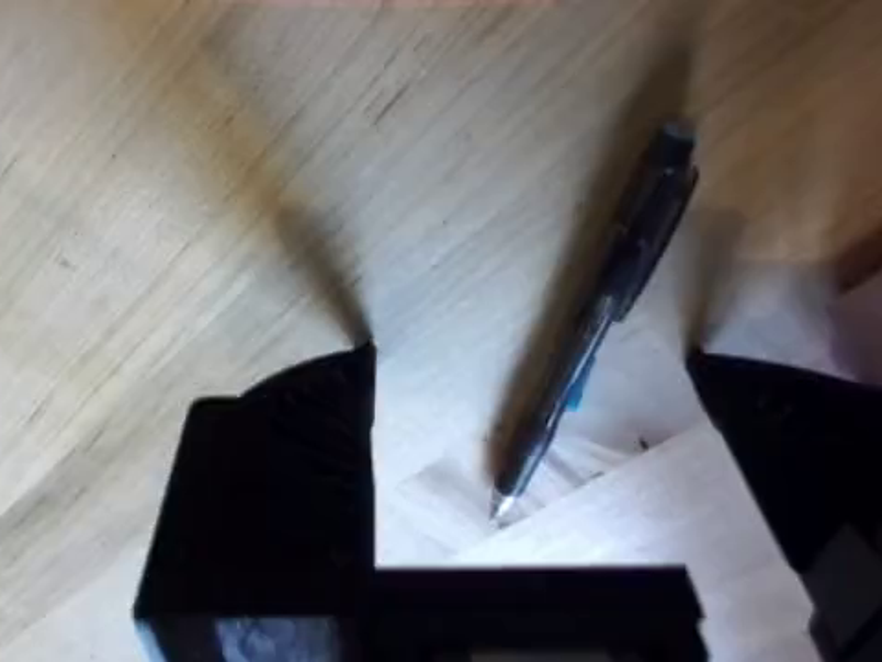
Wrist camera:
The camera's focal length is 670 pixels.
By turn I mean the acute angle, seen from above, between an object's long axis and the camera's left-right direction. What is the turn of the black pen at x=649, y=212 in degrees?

about 75 degrees

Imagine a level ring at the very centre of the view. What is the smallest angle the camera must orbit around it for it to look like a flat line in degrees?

about 57 degrees

